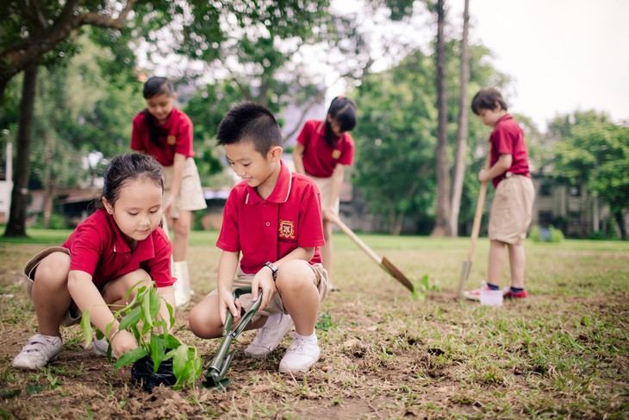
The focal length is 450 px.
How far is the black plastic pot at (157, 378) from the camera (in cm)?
187.6
